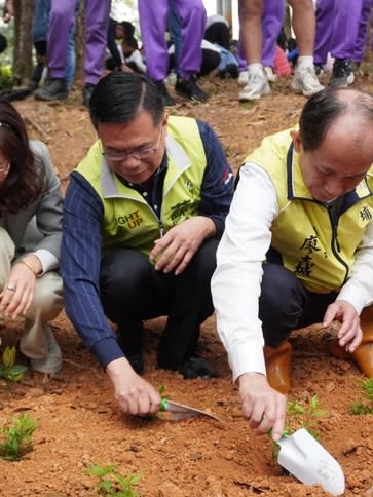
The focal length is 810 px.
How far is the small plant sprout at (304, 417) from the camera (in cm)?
264.8
